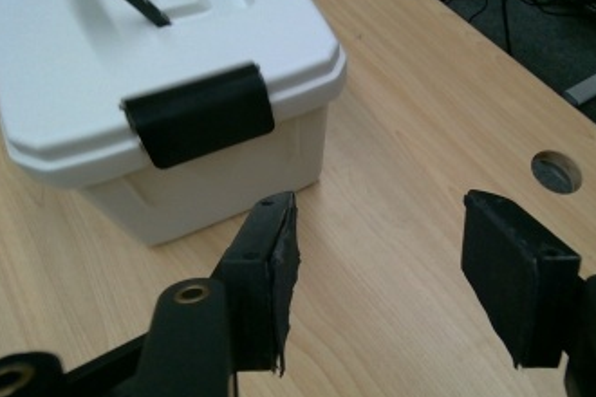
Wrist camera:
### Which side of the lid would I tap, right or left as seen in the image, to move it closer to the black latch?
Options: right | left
left

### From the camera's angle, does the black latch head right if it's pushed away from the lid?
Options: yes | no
yes

